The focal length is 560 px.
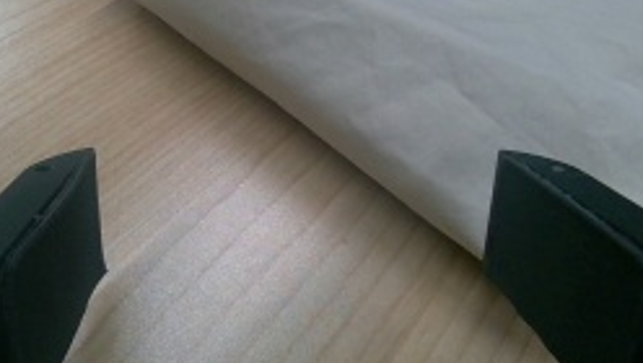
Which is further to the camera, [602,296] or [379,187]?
[379,187]

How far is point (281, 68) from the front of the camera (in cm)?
12.0

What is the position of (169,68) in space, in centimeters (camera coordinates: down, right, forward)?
(-3.0, -4.0, 14.4)

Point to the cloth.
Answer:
[496,6]

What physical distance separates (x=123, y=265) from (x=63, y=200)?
0.042 meters

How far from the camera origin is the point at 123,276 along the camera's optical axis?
0.113 m

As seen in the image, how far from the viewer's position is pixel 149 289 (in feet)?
0.370

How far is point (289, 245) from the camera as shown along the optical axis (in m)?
0.124

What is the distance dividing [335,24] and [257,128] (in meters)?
0.035

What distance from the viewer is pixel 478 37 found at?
11.8cm

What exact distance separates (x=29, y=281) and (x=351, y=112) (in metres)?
0.071

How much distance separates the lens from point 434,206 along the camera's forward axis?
0.118m

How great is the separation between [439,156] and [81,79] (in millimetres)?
89

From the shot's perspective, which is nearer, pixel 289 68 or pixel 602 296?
pixel 602 296

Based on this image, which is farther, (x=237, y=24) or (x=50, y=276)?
(x=237, y=24)

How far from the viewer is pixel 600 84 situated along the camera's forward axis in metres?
0.123

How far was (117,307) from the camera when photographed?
110mm

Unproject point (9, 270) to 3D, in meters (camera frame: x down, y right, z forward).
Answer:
(0.010, -0.035, 0.060)
